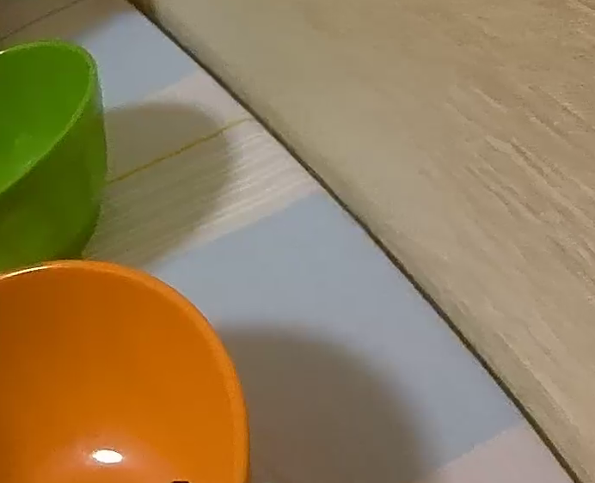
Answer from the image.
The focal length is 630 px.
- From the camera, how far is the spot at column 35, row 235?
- 0.272 meters.
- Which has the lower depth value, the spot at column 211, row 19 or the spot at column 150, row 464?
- The spot at column 150, row 464.
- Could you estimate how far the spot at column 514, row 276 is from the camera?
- 0.204 meters.
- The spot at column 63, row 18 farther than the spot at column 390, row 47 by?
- 0.327 meters.
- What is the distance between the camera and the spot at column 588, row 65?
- 0.130 meters.
